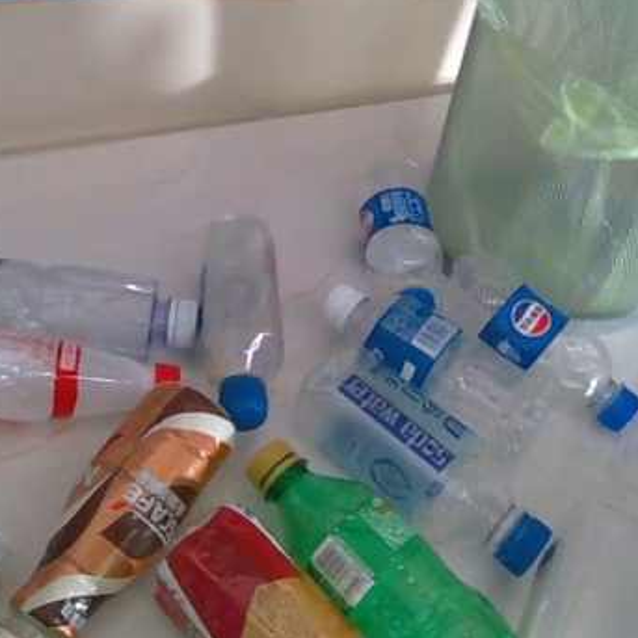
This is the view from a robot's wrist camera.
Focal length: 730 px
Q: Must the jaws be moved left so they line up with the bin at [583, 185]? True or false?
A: False.
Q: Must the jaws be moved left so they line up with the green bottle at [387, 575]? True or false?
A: False.
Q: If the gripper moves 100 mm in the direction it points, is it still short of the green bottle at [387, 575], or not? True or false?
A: True.
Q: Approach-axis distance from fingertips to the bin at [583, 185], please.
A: Around 38.6 cm.
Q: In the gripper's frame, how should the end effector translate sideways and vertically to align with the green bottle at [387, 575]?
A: Right: 4.6 cm; down: 21.7 cm.
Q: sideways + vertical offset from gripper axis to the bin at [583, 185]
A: Right: 19.2 cm; down: 9.3 cm.
